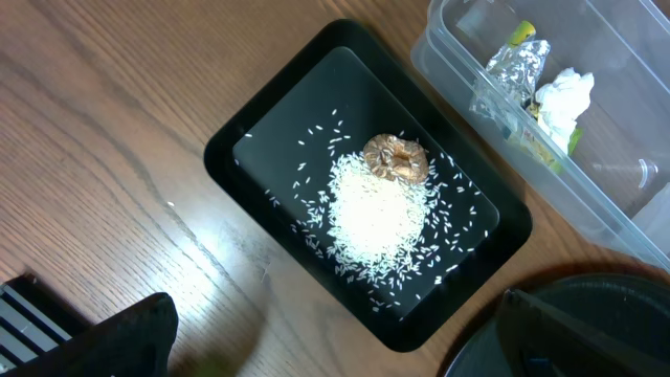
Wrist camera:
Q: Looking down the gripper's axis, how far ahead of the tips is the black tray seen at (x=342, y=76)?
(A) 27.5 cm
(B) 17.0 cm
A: (A) 27.5 cm
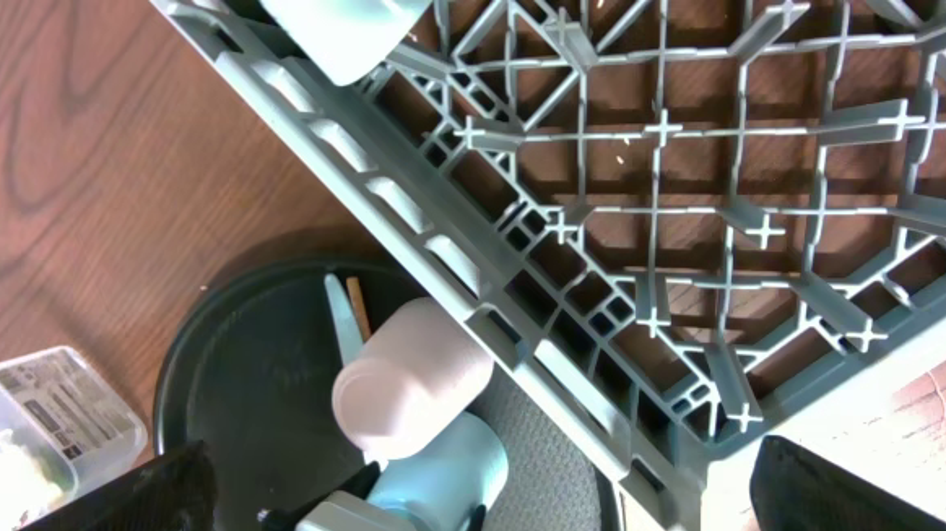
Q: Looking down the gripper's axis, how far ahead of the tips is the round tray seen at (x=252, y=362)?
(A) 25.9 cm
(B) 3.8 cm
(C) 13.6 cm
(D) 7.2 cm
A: (A) 25.9 cm
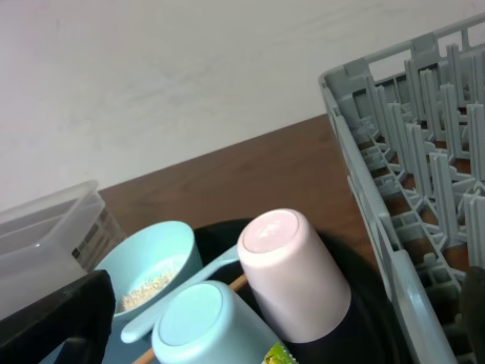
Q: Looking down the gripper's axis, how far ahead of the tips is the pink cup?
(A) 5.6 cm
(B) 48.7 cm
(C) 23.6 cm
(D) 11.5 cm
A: (D) 11.5 cm
